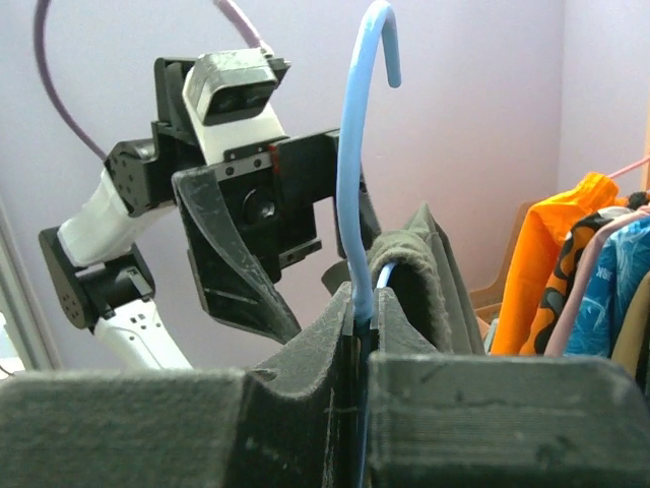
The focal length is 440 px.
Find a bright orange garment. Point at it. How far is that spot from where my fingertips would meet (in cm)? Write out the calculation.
Where the fingertips would meet: at (370, 297), depth ≈ 14.9 cm
Bright orange garment: at (555, 214), depth ≈ 50.8 cm
Forward = object depth - fingertip depth = 50.8 - 14.9 = 35.9 cm
Right of the fingertips ≈ 19.9 cm
Down from the fingertips ≈ -5.1 cm
Total distance = sqrt(forward^2 + right^2 + down^2) = sqrt(35.9^2 + 19.9^2 + (-5.1)^2) = 41.4 cm
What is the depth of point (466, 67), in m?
0.844
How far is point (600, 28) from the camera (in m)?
0.810
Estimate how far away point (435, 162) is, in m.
0.876
